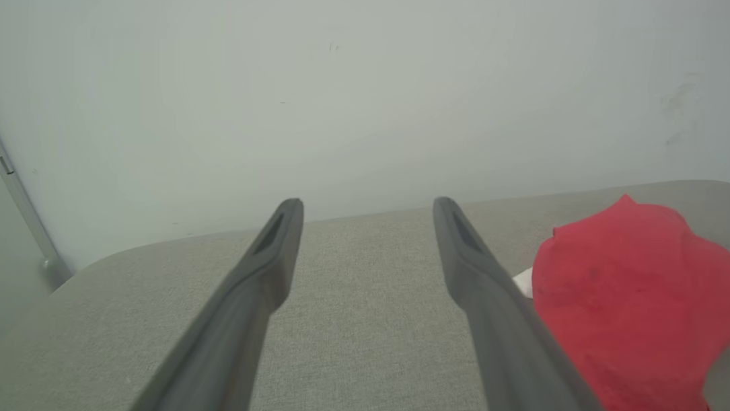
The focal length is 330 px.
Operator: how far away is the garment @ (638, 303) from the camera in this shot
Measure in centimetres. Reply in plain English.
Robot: Its depth is about 22.7 cm.
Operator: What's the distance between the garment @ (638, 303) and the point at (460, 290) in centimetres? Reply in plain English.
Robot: My estimate is 23.4 cm.
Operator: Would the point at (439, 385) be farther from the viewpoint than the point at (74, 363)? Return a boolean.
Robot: False
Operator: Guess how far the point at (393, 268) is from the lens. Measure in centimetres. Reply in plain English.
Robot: Estimated at 37.2 cm.
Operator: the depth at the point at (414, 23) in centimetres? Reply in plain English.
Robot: I'd say 56.1 cm.
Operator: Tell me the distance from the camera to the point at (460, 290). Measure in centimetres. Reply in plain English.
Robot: The camera is 8.1 cm from the point at (460, 290).
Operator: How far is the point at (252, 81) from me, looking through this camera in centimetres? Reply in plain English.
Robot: Its depth is about 58.8 cm.
